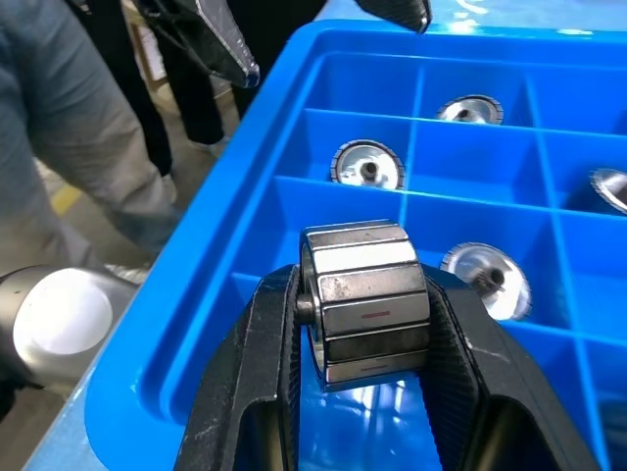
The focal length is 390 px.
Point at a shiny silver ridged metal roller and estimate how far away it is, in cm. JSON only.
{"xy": [362, 303], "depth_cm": 7.7}
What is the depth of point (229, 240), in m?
0.129
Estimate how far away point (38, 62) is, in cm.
52.3
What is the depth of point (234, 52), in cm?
10.0
